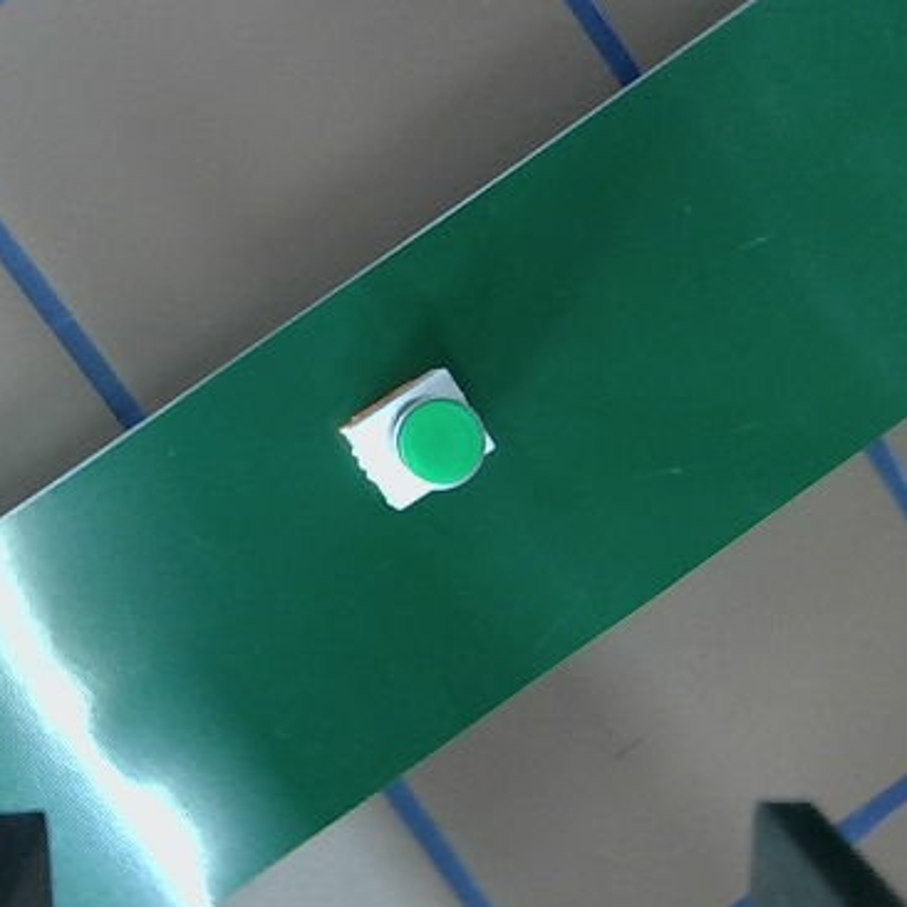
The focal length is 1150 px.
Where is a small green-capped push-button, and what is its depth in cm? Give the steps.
Position in the image: (439, 439)
Edges: (439, 397), (439, 486)
Apparent size = 486 - 397 = 89 px
Actual size ≈ 2.8 cm
Distance = focal length · actual size / apparent size = 1150 · 2.8 / 89 = 36.2 cm
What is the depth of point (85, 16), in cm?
44.3
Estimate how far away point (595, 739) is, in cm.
47.1
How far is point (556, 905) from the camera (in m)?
0.472
